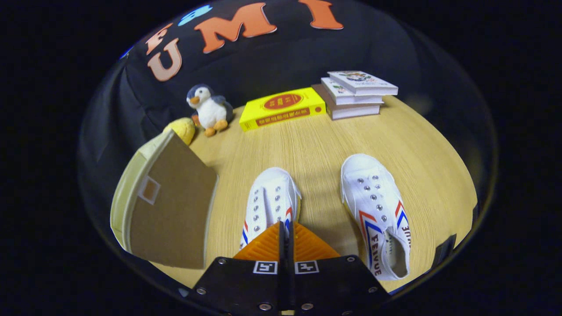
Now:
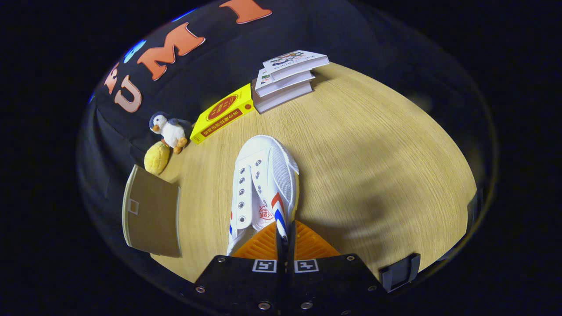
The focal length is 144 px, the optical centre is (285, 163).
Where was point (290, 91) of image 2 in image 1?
[362, 107]
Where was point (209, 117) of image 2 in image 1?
[266, 107]
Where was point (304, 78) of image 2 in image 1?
[377, 101]
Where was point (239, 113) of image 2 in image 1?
[307, 113]
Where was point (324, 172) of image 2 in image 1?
[406, 181]
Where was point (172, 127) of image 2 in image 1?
[215, 104]
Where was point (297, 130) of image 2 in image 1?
[378, 144]
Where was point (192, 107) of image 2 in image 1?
[234, 93]
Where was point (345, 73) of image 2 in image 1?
[399, 105]
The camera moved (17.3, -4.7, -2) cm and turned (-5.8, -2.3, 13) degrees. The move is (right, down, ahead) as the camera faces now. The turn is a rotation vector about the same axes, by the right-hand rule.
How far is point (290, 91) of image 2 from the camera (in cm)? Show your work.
Same point in image 1: (362, 107)
Lens distortion: too large to triangulate
Estimated depth: about 32.3 cm
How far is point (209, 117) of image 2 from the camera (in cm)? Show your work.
Same point in image 1: (266, 107)
Lens distortion: too large to triangulate
Estimated depth: about 42.6 cm
